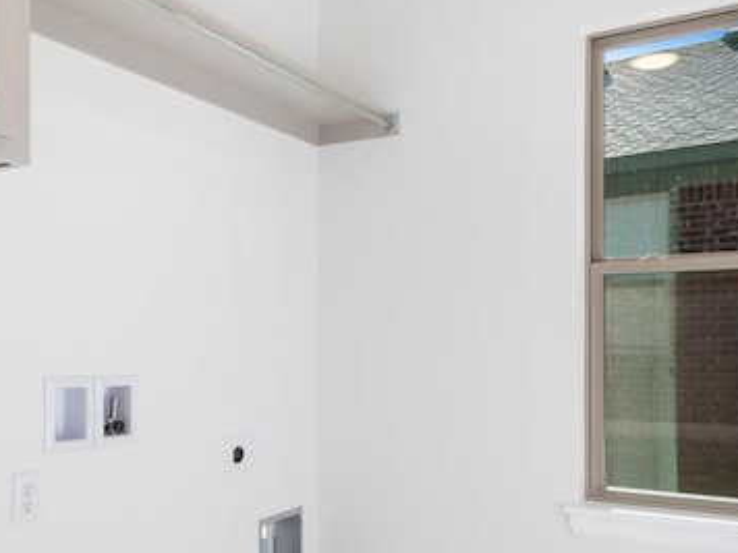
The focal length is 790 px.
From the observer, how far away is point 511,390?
9.41 ft

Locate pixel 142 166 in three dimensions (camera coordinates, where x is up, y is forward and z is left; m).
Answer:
(0.33, 2.44, 0.70)

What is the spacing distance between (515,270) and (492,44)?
32.8 inches

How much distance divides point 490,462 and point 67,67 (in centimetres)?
192

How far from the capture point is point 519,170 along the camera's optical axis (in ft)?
9.52

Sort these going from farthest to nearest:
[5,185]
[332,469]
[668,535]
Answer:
[332,469] > [668,535] > [5,185]

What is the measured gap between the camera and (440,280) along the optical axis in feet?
9.91

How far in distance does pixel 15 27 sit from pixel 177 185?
1.01 meters

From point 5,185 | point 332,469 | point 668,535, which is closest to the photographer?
point 5,185

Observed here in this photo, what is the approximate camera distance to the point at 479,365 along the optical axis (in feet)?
9.61

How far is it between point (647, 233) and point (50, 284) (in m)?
1.94

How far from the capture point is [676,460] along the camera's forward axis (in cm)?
268

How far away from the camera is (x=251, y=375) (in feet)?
9.45

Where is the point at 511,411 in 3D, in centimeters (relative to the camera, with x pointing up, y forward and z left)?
(-49, 286, -51)

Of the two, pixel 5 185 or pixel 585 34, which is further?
pixel 585 34

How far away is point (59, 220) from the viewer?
2.16m

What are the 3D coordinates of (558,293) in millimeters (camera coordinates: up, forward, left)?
(-62, 2807, -661)

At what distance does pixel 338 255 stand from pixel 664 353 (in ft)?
4.21

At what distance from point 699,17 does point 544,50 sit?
1.65ft

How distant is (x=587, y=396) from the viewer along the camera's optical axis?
9.21 ft

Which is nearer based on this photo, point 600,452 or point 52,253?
point 52,253

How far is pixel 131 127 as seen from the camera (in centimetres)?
240
